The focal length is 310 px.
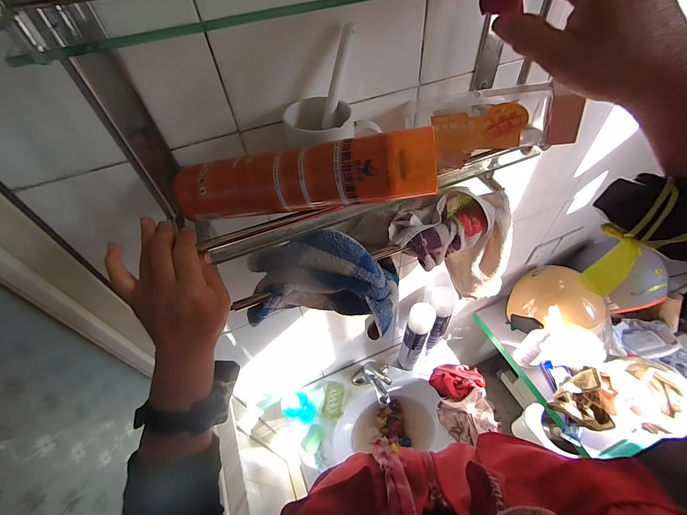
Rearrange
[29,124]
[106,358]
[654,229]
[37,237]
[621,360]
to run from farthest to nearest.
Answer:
[621,360] > [106,358] > [37,237] > [29,124] > [654,229]

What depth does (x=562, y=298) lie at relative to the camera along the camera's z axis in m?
0.939

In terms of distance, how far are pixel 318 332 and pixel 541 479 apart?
745mm

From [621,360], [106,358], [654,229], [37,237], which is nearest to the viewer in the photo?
[654,229]

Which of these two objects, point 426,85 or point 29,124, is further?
point 426,85

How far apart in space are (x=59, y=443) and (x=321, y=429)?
2.268 ft

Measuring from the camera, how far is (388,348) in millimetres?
1016

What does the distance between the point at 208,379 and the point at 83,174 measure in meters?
0.269

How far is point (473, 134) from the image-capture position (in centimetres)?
39.0

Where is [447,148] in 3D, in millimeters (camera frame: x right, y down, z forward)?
(135, -141, 407)

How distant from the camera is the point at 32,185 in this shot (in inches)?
13.17

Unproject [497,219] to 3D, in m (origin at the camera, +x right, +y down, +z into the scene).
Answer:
(0.246, -0.060, 0.501)

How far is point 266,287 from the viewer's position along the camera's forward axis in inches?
17.17

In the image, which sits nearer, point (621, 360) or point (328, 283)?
point (328, 283)

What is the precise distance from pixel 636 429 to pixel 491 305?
0.463 meters

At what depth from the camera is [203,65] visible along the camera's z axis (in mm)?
322

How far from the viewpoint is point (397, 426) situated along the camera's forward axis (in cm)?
97.4

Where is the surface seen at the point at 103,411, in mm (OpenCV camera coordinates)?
(-359, 232, 471)

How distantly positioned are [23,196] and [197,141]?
19.0 cm

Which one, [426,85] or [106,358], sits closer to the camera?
[426,85]

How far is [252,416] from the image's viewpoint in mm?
998

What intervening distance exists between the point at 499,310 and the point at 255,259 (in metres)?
0.920

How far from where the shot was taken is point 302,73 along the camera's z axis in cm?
35.8
